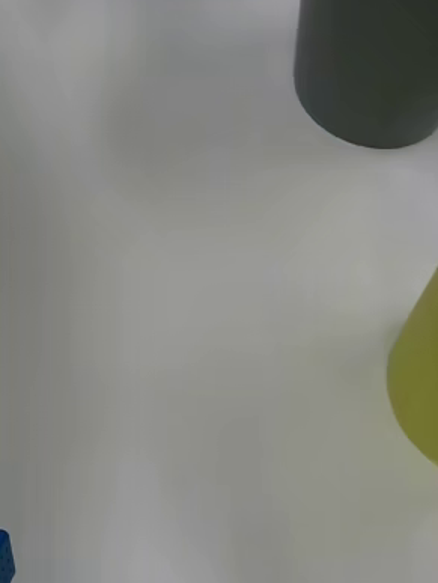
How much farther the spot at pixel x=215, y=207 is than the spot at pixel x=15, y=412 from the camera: 10.4 centimeters.
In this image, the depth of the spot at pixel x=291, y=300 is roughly 50.5 centimeters.
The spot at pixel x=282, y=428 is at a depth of 45.2 centimeters.
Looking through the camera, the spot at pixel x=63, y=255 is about 50.6 centimeters away.
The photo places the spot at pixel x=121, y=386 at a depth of 45.7 centimeters.
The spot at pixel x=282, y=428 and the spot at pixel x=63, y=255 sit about 23.1 centimeters from each other.
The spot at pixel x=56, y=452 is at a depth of 42.8 centimeters.
